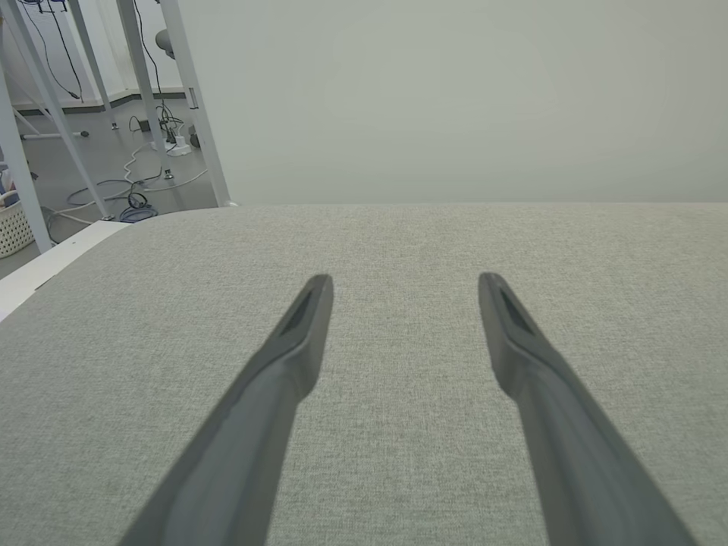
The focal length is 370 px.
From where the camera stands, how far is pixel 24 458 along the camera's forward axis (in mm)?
217

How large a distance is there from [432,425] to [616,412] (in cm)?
10.8

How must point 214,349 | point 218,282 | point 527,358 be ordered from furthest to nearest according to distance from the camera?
point 218,282, point 214,349, point 527,358

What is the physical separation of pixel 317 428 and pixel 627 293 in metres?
0.256

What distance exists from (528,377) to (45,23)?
3.418 metres

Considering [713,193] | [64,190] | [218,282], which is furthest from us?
[64,190]

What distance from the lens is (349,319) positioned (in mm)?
281

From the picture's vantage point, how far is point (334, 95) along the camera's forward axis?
1.963 feet

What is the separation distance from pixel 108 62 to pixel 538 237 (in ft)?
10.740

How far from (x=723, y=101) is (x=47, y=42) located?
3450 mm

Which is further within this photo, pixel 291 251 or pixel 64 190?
pixel 64 190

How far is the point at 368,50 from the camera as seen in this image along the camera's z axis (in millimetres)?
549

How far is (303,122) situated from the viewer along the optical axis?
0.633 metres

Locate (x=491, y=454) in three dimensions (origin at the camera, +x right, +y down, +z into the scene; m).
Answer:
(0.069, 0.098, 0.196)

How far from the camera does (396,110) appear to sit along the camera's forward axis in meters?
0.599

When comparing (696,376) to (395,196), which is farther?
(395,196)

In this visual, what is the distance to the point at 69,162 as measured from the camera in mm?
1818

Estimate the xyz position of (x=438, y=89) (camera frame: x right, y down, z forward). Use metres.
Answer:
(0.119, -0.293, 0.570)

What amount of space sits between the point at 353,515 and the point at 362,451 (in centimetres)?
3.1

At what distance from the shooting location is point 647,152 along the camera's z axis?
0.587 m

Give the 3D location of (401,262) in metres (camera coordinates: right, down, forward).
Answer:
(0.034, -0.010, 0.334)

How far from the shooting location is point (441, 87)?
0.567 meters

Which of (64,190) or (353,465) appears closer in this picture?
(353,465)
